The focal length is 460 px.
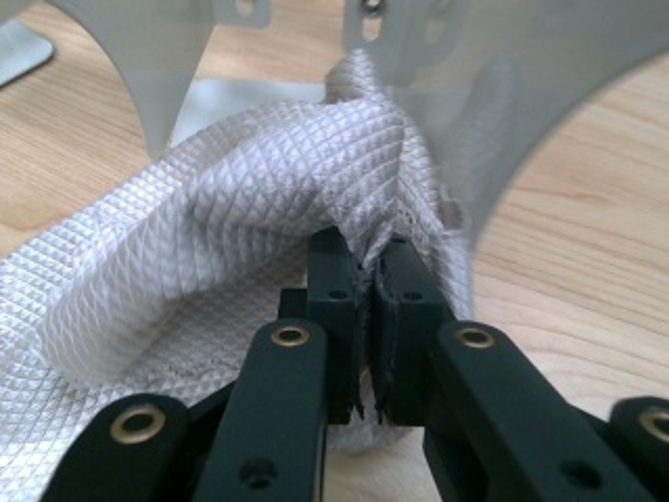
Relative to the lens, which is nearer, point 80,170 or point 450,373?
point 450,373

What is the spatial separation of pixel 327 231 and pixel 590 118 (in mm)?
155

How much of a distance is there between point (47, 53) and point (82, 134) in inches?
2.13

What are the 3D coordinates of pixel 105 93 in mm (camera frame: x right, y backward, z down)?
(-95, -184, -65)

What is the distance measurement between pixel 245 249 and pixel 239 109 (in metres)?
0.11

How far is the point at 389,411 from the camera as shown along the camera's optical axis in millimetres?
80

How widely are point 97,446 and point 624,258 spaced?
166 mm

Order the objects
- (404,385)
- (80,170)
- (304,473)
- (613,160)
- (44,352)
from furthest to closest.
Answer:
(613,160) > (80,170) > (44,352) > (404,385) > (304,473)

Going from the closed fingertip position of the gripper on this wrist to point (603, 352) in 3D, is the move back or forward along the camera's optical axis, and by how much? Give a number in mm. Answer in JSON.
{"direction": "forward", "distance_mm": 25}

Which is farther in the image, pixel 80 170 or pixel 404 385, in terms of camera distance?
pixel 80 170

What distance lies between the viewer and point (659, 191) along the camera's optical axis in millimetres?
175

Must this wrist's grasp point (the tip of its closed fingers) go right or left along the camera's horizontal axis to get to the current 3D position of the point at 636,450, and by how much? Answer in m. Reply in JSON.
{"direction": "right", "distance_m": 0.030}

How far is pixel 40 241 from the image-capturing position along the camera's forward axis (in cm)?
13.1

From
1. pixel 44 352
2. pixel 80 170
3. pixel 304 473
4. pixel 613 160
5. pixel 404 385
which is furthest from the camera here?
pixel 613 160

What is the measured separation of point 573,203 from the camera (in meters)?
0.17

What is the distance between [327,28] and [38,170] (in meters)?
0.14

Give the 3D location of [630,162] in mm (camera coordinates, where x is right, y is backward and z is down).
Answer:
(117, -182, -35)

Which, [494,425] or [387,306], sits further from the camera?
[387,306]

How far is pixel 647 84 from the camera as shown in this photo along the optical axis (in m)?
0.21

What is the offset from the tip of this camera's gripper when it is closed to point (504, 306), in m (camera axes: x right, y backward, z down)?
(0.048, -0.031, 0.011)

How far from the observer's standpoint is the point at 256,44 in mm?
207

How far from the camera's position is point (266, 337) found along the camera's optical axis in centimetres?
7.1

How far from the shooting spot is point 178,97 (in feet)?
0.56

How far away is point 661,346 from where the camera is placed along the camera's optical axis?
0.461 feet

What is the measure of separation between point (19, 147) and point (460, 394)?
180 mm

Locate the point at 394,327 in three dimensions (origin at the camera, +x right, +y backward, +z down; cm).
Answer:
(1.0, -7.7, 1.3)

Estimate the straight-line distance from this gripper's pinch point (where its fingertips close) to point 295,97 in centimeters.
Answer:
10.6
